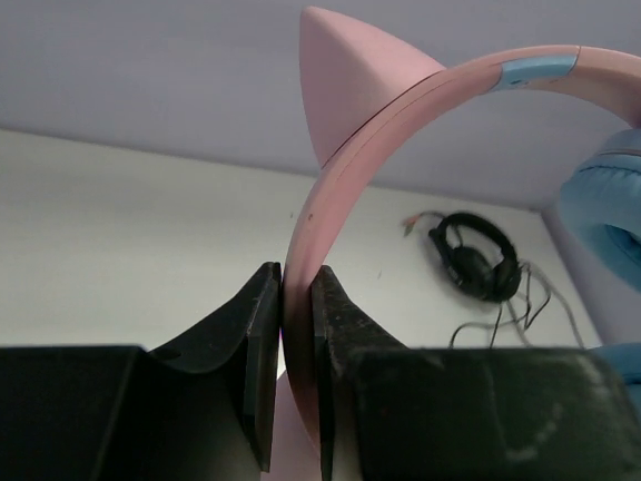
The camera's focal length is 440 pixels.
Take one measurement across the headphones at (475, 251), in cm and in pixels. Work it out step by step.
Real span: about 18.6 cm
Edge pixels: (456, 212), (501, 302)
Span in pixels = sqrt((501 - 456)^2 + (302 - 212)^2) = 101 px
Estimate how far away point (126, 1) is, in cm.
50.3
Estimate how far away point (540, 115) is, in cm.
74.3
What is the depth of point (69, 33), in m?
0.525
